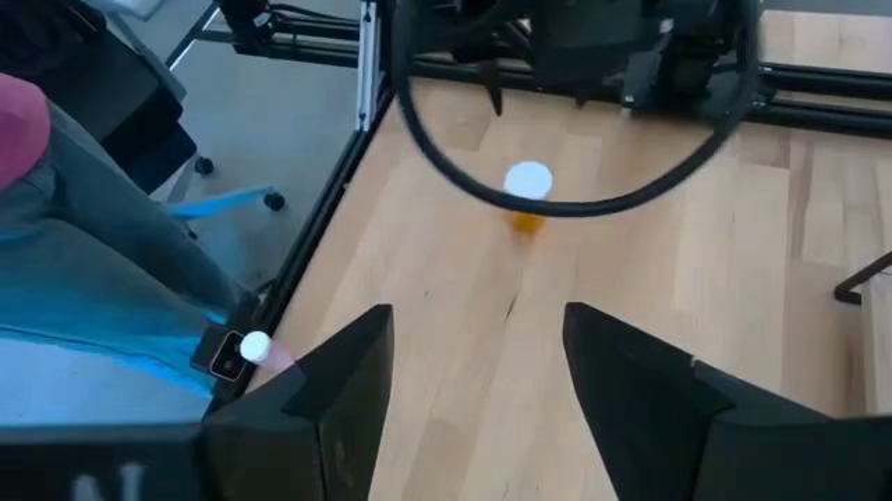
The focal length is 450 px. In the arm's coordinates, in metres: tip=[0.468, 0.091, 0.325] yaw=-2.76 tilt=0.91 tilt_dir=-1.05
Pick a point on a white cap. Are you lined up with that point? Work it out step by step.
White cap: at (527, 178)
Where the gripper would land if lowered straight down: (523, 458)
Gap right in the image ≈ 0.026 m
Gap up in the image ≈ 0.242 m
Image right, in the arm's axes = (cos(yaw), sin(yaw)) = (cos(-2.76), sin(-2.76)) = (-0.928, -0.372)
Image up, in the arm's axes = (-sin(yaw), cos(yaw)) = (0.372, -0.928)
Move = gap right * image right + gap up * image up = 0.026 * (-0.928, -0.372) + 0.242 * (0.372, -0.928) = (0.066, -0.234) m
New position = tip + move = (0.468, 0.091) + (0.066, -0.234) = (0.534, -0.143) m
Distance to move = sqrt(0.066^2 + (-0.234)^2) = 0.243 m
Lined up (within 0.02 m)? 0.243 >= 0.02, so no
